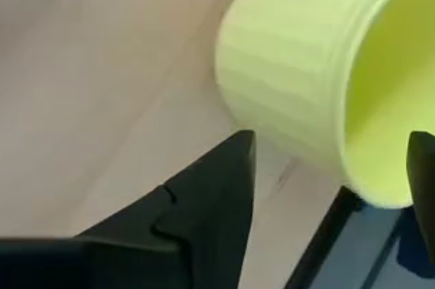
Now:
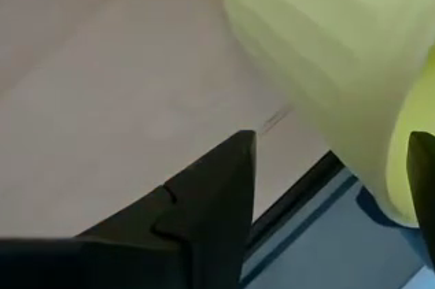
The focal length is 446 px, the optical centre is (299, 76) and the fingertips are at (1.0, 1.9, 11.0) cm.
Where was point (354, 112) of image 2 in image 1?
[321, 137]
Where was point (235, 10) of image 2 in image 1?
[229, 98]
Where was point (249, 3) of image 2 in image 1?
[234, 89]
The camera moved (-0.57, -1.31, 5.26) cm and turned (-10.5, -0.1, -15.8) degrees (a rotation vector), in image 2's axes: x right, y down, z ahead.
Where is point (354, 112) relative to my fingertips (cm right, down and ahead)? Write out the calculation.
In image 1: (321, 137)
Lens distortion: small
Without the rotation = (321, 137) rotated by (10.5, 0.1, 15.8) degrees = (315, 60)
Disparity in y = 60 - 112 = -52 px
Pixels from centre = 60 - 76 = -16 px
Depth = (focal length * move down - pixels from centre * move ahead) / disparity = (446 * (-1.31) - (-16) * 5.26) / (-52) = (-584.26 - (-84.16)) / (-52) = -500.1 / (-52) = 9.6 cm
Right of the camera = (x - centre x) * depth / focal length = (354 - 299) * 9.6 / 446 = 1.2 cm
Down from the camera = (y - centre y) * depth / focal length = (112 - 76) * 9.6 / 446 = 0.8 cm
From the fingertips = (right, down, depth) - fingertips = (1.2, 0.8, 9.6) - (1.0, 1.9, 11.0) = (0.2, -1.1, -1.4) cm
Between the fingers? maybe
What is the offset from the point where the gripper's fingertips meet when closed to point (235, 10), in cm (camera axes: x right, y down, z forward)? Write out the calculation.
In image 1: (229, 98)
Lens distortion: small, but the point shifts too little to triangulate reliably
Depth by eye: about 14.1 cm
Right of the camera = (x - centre x) * depth / focal length = (235 - 299) * 14.1 / 446 = -2.0 cm
Down from the camera = (y - centre y) * depth / focal length = (10 - 76) * 14.1 / 446 = -2.1 cm
From the fingertips = (right, down, depth) - fingertips = (-2.0, -2.1, 14.1) - (1.0, 1.9, 11.0) = (-3.0, -4.0, 3.1) cm
Between the fingers? no
